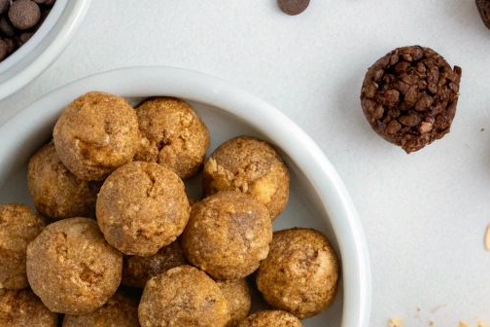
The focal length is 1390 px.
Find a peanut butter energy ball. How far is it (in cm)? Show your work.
Pixel: (142, 207)
Opposite edges: (116, 246), (169, 168)
Size in the image = √((169 - 116)² + (246 - 168)²) = 94 px
Actual size ≈ 2.9 cm
Distance from the camera = focal length · actual size / size in the image = 1390 · 2.9 / 94 = 42.9 cm
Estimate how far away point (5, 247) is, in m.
0.438
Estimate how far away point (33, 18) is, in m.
0.461
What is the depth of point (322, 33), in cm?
49.7
